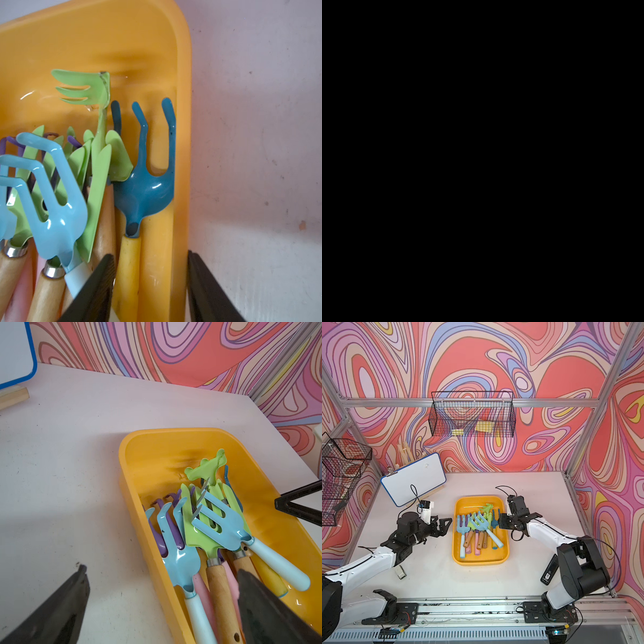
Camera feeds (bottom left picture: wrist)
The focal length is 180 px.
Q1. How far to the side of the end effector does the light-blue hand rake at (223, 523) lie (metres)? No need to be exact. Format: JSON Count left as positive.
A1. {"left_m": -0.09}

